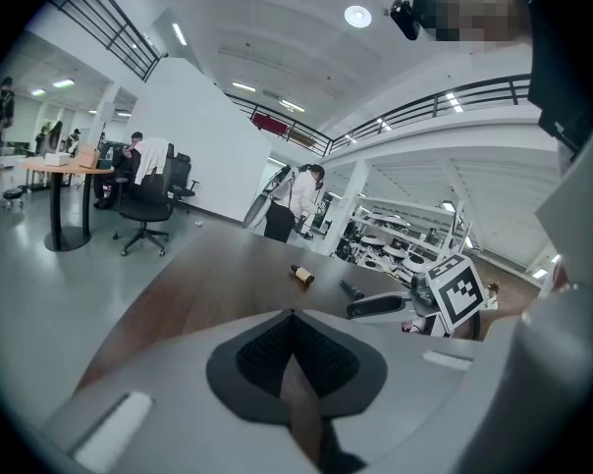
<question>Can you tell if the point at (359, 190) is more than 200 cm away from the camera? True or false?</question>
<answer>True.</answer>
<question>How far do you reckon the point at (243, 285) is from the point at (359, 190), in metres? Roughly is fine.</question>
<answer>That's roughly 3.07 m.</answer>
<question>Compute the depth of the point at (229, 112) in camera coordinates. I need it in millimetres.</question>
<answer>About 2484 mm from the camera.</answer>
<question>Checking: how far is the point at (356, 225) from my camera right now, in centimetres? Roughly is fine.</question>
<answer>324 cm from the camera.</answer>
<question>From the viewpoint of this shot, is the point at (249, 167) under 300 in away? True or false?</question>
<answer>True.</answer>
